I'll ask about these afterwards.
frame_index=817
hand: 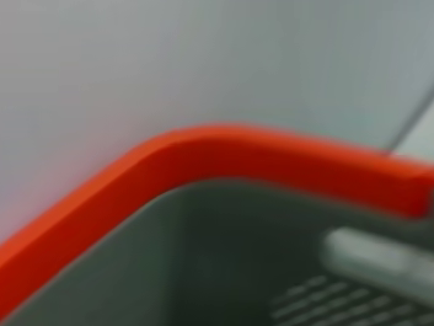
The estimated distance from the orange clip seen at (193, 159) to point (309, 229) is 5.7 centimetres.
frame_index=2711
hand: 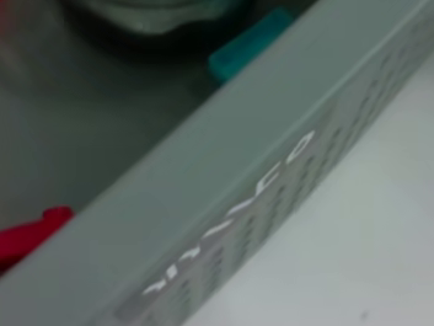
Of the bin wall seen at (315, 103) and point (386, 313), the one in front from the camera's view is the bin wall seen at (315, 103).
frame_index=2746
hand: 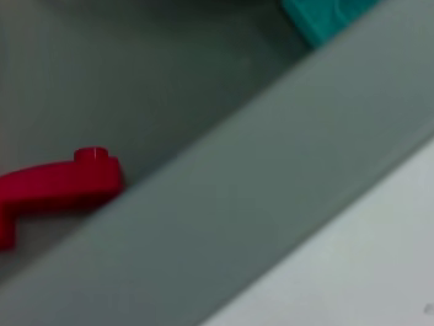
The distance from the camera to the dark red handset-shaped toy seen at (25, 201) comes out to 19.9 centimetres.
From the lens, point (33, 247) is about 20.6 centimetres away.
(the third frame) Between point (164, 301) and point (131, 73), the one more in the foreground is point (164, 301).
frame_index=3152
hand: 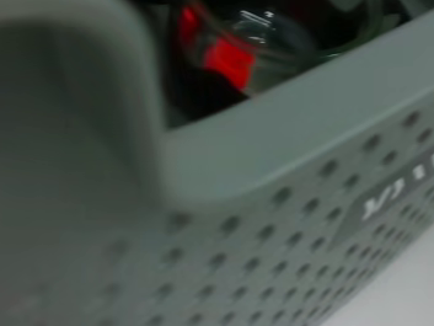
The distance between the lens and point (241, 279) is 13.1 centimetres.
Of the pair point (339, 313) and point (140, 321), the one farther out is point (339, 313).
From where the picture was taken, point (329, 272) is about 17.4 centimetres away.
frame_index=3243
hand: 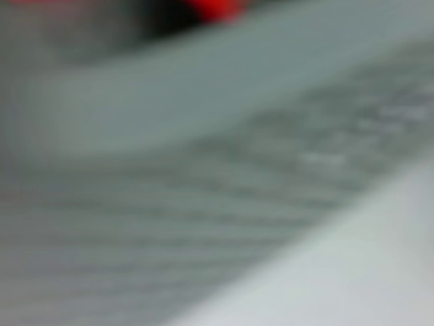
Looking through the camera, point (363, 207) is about 27.0 centimetres away.
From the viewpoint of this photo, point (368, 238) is 26.4 centimetres away.
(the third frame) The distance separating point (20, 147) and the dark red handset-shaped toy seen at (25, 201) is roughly 2.2 centimetres.
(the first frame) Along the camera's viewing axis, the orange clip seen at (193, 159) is 32.1 centimetres out.
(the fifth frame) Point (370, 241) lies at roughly 26.4 centimetres from the camera.
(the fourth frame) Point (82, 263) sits 9.0 centimetres from the camera.
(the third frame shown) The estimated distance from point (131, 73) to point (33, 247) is 5.8 centimetres.
